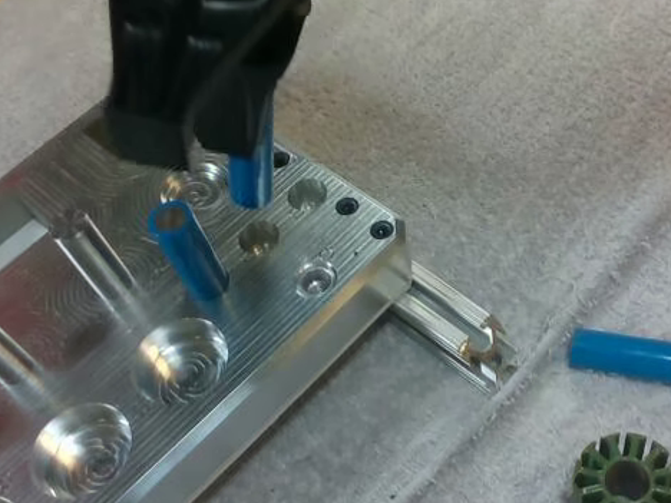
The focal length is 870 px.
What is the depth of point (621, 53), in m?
0.50
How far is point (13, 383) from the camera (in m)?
0.37
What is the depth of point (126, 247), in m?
0.40
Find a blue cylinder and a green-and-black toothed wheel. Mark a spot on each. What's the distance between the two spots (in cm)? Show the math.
Blue cylinder: at (610, 353), depth ≈ 39.2 cm
Green-and-black toothed wheel: at (625, 483), depth ≈ 34.1 cm
Gap in the image plane ≈ 5.1 cm
Depth gap = 39.2 − 34.1 = 5.1 cm
Straight-line distance = √(gap in the image plane² + depth gap²) = √(5.1² + 5.1²) = 7.2 cm
